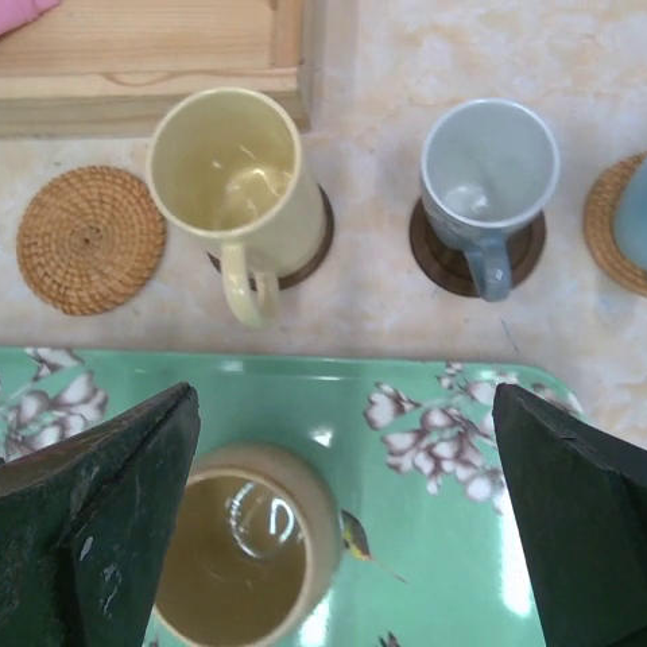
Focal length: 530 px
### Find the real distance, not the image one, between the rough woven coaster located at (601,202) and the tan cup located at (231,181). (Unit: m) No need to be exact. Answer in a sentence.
Going straight from the rough woven coaster located at (601,202) to the tan cup located at (231,181) covers 0.24 metres.

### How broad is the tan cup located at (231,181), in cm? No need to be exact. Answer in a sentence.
To grasp the tan cup located at (231,181), the gripper must open about 7 centimetres.

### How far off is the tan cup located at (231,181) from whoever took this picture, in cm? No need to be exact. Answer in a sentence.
Relative to the camera, the tan cup located at (231,181) sits at a depth of 35 centimetres.

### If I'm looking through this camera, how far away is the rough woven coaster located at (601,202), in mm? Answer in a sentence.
The camera is separated from the rough woven coaster located at (601,202) by 347 millimetres.

